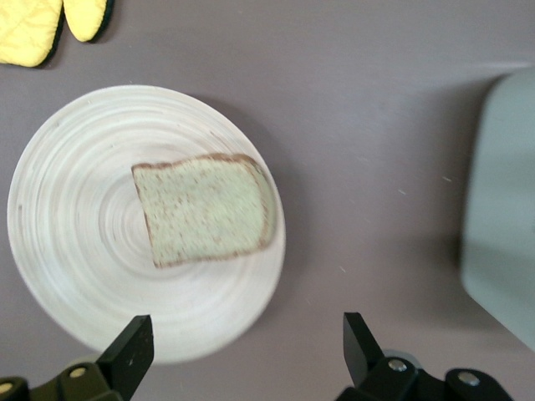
What left/right and up/down correction puts the bread dead ahead of the jaws?
A. right 4.9cm, up 3.7cm
B. left 4.9cm, down 3.7cm
C. right 4.9cm, down 3.7cm
D. left 4.9cm, up 3.7cm
D
How far must the end effector move forward until its tips are level with the plate at <78, 237>?
A. 21.4cm
B. 14.5cm
A
Quick one: lateral offset from the jaws to the plate at <78, 237>?
A. right 20.9cm
B. left 20.9cm
B
With 20cm more along my pointing direction, would I still be short of the bread?
A. Yes
B. No
B
